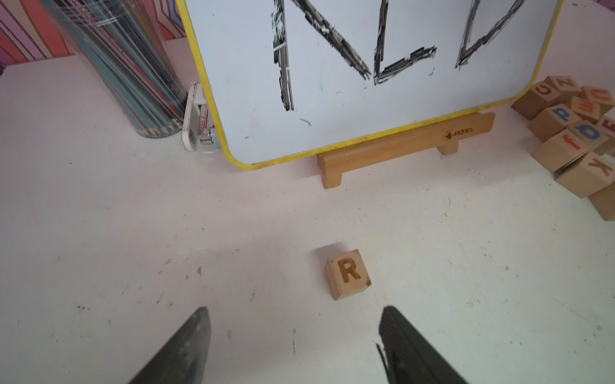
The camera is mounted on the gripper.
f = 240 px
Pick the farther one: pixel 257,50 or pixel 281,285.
pixel 281,285

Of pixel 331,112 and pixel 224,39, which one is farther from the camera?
pixel 331,112

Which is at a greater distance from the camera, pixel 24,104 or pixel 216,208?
pixel 24,104

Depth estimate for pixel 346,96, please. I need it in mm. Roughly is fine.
220 millimetres

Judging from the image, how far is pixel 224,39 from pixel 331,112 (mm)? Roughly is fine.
104 millimetres

